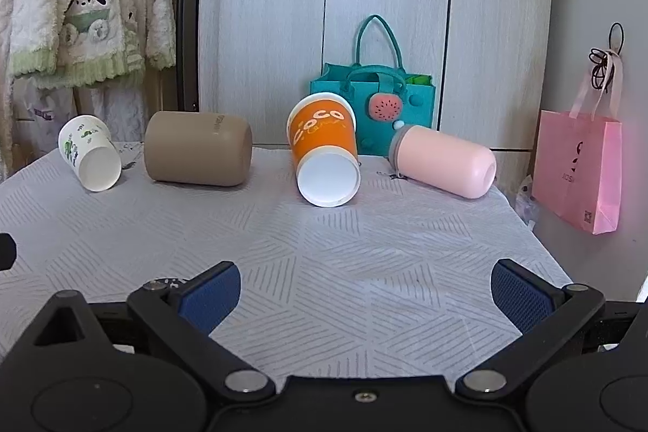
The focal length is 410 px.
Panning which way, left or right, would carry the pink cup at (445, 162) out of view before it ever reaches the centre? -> left
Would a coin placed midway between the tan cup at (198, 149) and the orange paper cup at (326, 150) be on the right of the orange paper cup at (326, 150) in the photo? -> no
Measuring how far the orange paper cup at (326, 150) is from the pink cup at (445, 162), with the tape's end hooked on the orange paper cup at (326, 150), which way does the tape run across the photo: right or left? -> right
